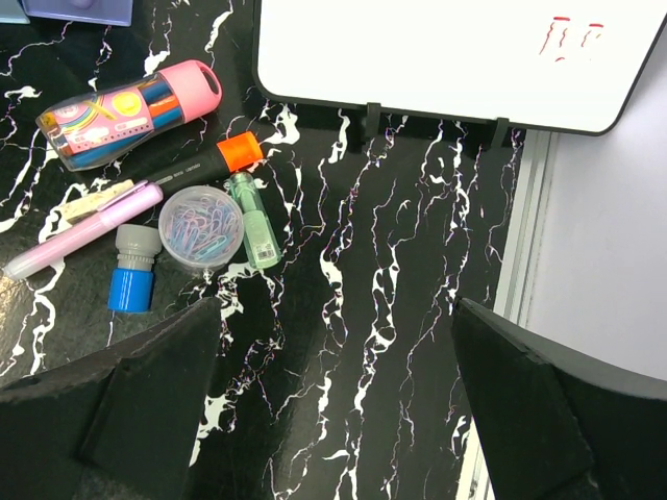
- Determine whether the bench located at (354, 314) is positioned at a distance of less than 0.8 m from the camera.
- Yes
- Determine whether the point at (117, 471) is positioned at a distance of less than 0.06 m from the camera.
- No
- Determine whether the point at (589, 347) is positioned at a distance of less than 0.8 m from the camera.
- Yes
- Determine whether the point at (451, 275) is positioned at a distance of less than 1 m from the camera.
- Yes
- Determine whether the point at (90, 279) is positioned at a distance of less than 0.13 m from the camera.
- No
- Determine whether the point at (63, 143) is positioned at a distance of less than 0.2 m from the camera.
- No
